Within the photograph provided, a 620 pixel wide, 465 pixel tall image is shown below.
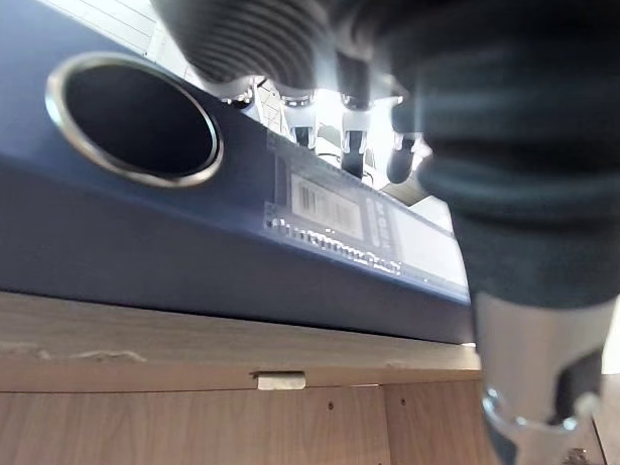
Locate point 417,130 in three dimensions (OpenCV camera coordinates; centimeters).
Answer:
(2.4, -2.2, 7.1)

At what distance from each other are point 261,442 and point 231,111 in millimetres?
380

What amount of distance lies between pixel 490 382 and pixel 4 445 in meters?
0.335

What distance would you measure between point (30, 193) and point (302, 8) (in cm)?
6.3

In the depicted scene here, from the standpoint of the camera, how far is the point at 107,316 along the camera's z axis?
0.068 m

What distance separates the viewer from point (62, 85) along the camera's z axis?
69 millimetres

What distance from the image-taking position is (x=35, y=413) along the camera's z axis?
0.244 m

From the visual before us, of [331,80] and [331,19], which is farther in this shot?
[331,80]

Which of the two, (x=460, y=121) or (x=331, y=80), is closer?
(x=460, y=121)

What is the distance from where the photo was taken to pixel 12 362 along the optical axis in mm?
61

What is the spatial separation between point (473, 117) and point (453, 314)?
0.069m

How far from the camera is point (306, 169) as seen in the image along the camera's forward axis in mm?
88

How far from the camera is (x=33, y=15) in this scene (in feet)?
0.258

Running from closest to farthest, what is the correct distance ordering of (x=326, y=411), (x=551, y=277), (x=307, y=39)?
(x=551, y=277) < (x=307, y=39) < (x=326, y=411)

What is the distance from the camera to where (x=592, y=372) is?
0.066 m

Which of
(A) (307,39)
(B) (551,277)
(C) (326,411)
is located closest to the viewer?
(B) (551,277)

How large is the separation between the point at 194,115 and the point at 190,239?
32 millimetres

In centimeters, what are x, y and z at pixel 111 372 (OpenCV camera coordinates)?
(-4.7, 3.4, 7.5)

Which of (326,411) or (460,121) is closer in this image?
(460,121)

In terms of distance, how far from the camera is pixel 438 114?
0.215 ft

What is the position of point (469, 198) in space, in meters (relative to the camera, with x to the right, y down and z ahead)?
(0.034, -0.007, 0.067)

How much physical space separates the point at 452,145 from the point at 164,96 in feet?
0.218

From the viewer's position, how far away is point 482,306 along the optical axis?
0.073 m
